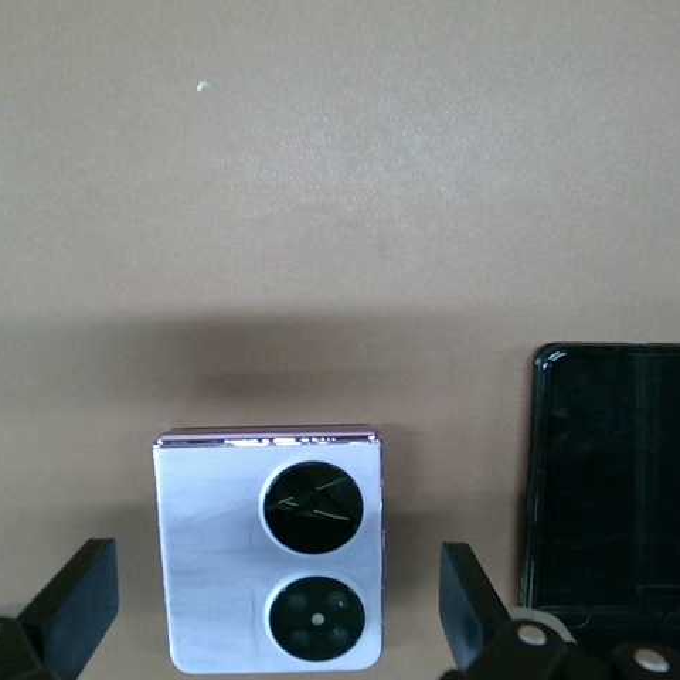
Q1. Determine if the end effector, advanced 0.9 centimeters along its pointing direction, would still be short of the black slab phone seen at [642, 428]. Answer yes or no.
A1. Yes.

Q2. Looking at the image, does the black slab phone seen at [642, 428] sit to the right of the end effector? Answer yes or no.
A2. Yes.

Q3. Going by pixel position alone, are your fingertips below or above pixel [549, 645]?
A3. Above.

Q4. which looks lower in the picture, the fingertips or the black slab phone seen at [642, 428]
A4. The fingertips.

